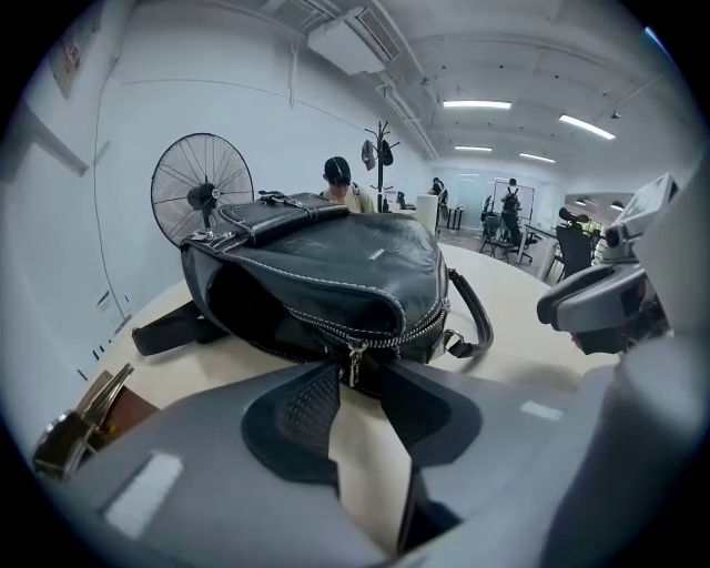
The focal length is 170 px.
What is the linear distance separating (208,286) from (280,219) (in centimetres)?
9.3

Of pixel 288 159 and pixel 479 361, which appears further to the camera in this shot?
pixel 288 159

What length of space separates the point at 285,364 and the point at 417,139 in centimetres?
523.9

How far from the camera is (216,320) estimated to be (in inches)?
4.65

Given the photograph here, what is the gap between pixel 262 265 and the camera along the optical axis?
0.10m

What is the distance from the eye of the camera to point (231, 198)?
2.947 feet

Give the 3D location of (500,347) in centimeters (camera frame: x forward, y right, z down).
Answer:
(16.4, 18.2, 8.5)

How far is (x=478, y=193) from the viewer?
3.63 m

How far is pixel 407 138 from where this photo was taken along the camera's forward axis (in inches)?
129.21

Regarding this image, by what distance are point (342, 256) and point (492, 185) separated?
547.4 cm

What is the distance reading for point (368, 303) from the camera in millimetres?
87

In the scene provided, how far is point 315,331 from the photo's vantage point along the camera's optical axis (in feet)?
0.40

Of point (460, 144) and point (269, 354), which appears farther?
point (460, 144)

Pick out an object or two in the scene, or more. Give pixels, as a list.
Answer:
- floor fan (202, 201)

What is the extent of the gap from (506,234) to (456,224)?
1704 mm

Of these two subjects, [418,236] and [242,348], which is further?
[418,236]

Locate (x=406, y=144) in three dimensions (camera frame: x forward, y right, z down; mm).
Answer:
(3298, 1206, -3293)

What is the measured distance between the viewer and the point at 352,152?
2143 mm
